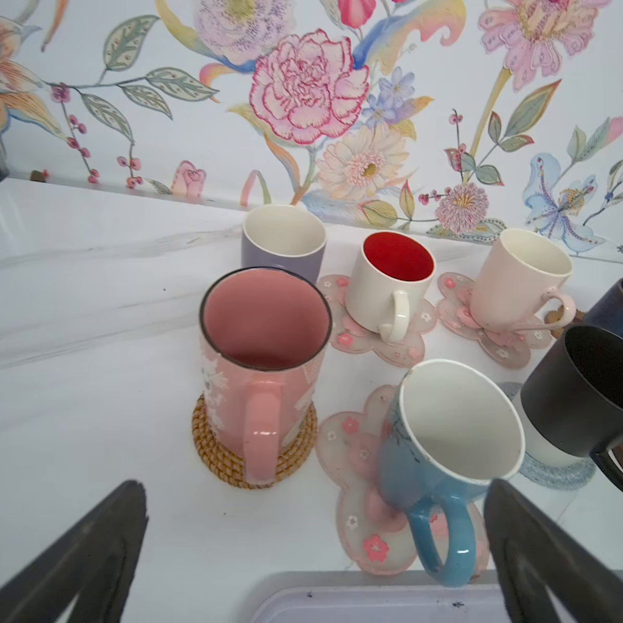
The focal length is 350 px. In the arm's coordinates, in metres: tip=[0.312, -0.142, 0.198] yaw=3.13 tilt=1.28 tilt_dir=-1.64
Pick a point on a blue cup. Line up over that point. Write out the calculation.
Blue cup: pixel (422, 450)
Spot straight below the gripper: (262, 616)
Gap right in the image ~ 0.080 m
Gap up in the image ~ 0.058 m
Image right, in the arm's axes = (cos(yaw), sin(yaw)) = (cos(3.13), sin(3.13)) = (-1.000, 0.012)
Image up, in the arm's axes = (-sin(yaw), cos(yaw)) = (-0.012, -1.000)
Move = gap right * image right + gap up * image up = 0.080 * (-1.000, 0.012) + 0.058 * (-0.012, -1.000) = (-0.081, -0.057) m
Target = tip + move = (0.312, -0.142) + (-0.081, -0.057) = (0.231, -0.199) m
Distance to move = sqrt((-0.081)**2 + (-0.057)**2) = 0.099 m
Lined up already (within 0.02 m)? 0.099 >= 0.02, so no
